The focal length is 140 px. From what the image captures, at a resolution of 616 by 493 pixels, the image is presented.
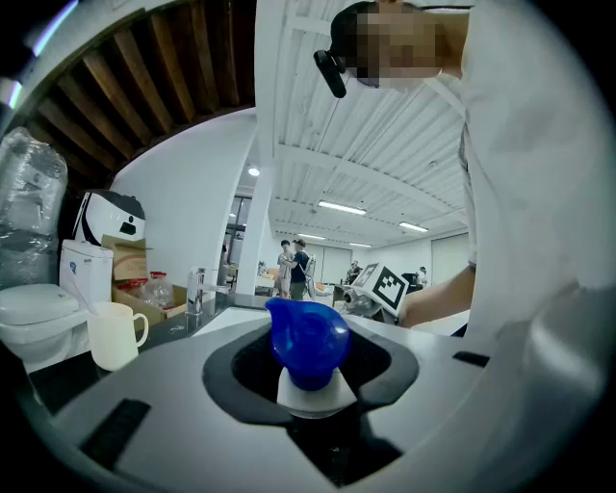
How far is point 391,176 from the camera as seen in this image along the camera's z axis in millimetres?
2287

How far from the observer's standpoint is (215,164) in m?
1.163

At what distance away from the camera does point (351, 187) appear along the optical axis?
2.834m

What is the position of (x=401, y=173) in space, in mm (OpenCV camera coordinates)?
(1658, -1274, 2149)

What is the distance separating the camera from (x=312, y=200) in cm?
366.3

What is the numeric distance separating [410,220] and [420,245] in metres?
0.999

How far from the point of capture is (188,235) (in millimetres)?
1024

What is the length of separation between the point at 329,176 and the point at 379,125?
52.31 inches

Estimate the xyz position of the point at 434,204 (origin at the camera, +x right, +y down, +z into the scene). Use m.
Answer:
(2.743, -0.896, 2.498)

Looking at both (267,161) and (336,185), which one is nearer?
(267,161)

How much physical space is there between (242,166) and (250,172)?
201.0cm

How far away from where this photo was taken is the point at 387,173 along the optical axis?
224.9 cm

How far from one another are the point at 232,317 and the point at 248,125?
1.888 metres

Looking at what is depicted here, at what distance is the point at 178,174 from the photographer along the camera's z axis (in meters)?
1.046

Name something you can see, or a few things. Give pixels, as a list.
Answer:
- blue pump (308, 338)

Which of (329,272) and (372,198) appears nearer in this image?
(372,198)

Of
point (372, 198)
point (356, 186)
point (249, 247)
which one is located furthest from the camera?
point (372, 198)

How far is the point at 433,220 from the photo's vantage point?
3163mm
